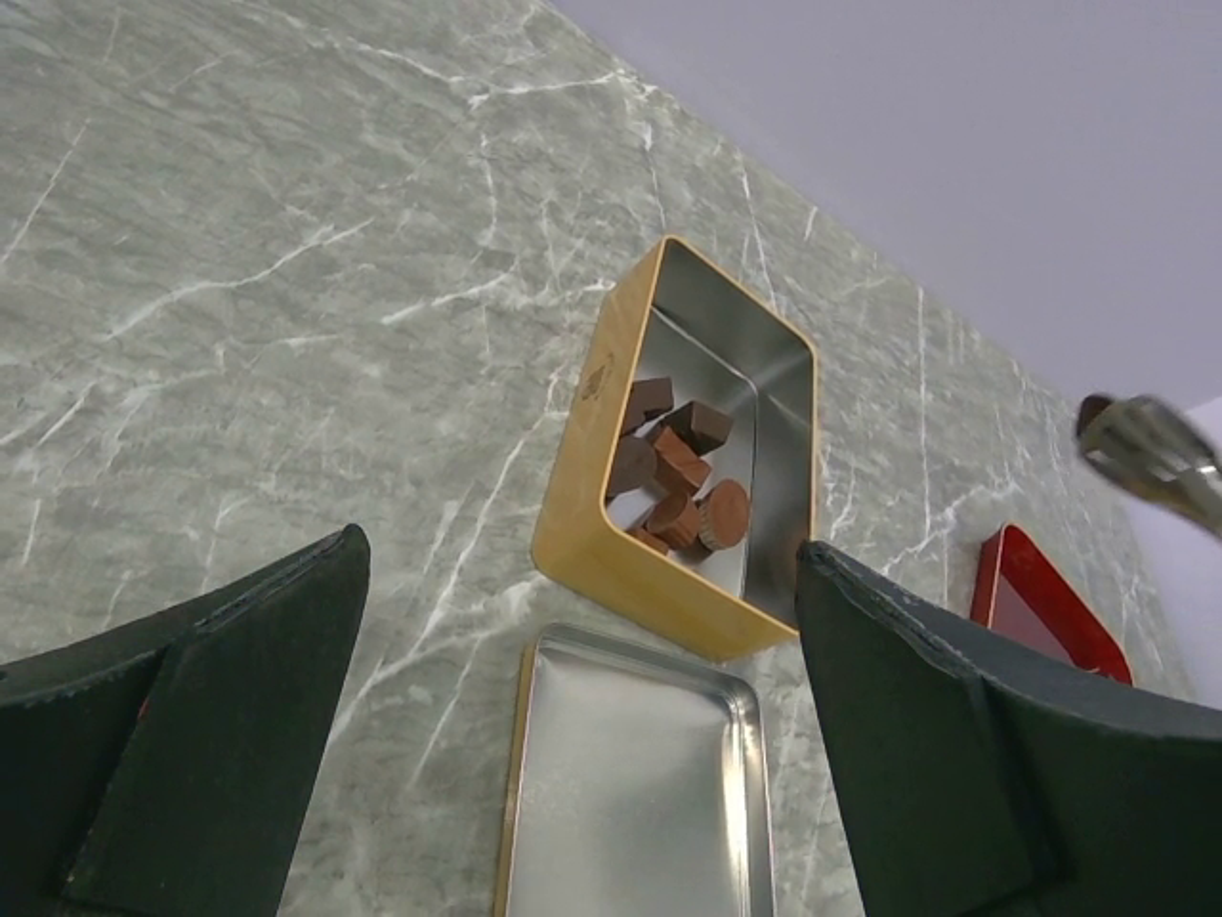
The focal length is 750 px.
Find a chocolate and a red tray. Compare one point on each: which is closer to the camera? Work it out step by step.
Chocolate: at (701, 425), depth: about 37.4 cm
Red tray: at (1024, 600), depth: about 56.3 cm
Depths: 37.4 < 56.3
Closer: chocolate
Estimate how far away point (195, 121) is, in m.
0.31
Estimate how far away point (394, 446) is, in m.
0.30
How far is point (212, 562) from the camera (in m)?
0.24
